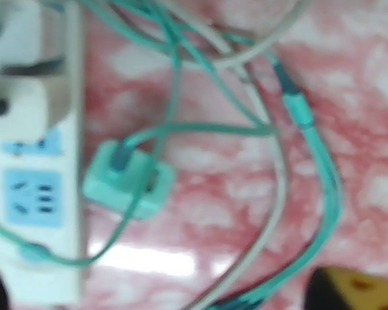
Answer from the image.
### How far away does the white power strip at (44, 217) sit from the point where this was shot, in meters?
About 0.241 m.

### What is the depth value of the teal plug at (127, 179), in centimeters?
About 24.1 cm.

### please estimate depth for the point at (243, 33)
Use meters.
About 0.259 m.

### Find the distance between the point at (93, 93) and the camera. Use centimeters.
About 25.8 cm.

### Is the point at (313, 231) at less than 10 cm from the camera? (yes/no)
No.

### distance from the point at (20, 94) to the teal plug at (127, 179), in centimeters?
About 8.6 cm.

